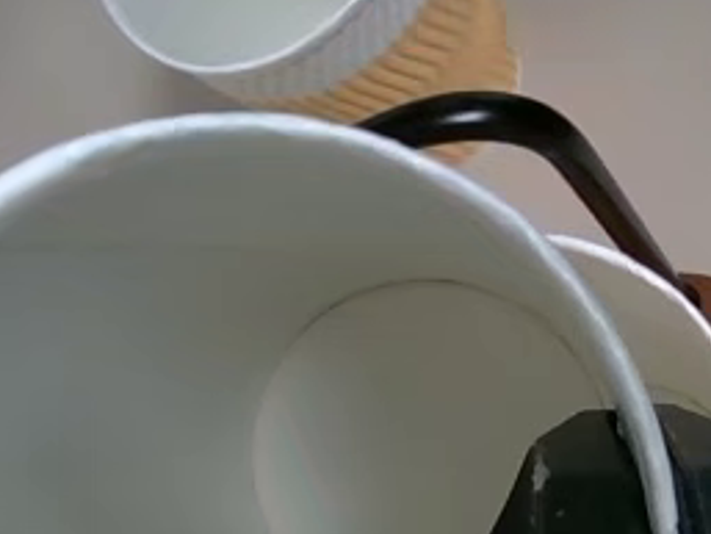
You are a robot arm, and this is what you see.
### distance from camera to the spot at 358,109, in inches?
Approximately 9.2 inches

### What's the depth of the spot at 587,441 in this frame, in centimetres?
Approximately 7.6 centimetres

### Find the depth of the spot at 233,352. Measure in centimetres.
Approximately 14.0 centimetres

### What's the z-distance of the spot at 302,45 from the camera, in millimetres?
Approximately 213 millimetres

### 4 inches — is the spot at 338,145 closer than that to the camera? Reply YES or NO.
YES

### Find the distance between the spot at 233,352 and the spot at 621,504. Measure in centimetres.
Approximately 7.8 centimetres

